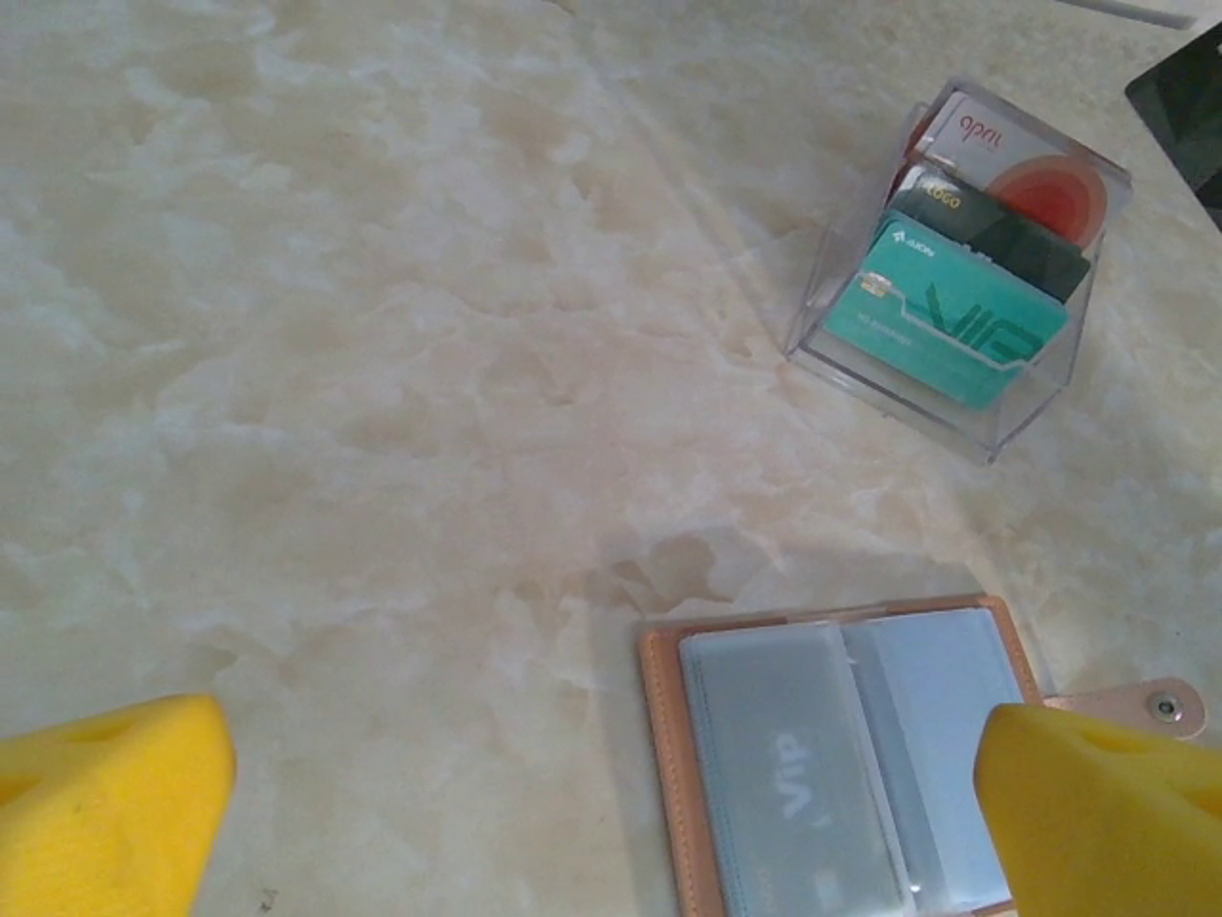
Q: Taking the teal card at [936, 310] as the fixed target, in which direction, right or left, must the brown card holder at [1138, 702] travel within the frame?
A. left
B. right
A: A. left
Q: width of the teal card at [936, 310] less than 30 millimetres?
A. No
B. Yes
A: A. No
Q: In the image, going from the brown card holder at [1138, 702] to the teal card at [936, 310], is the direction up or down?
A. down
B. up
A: B. up
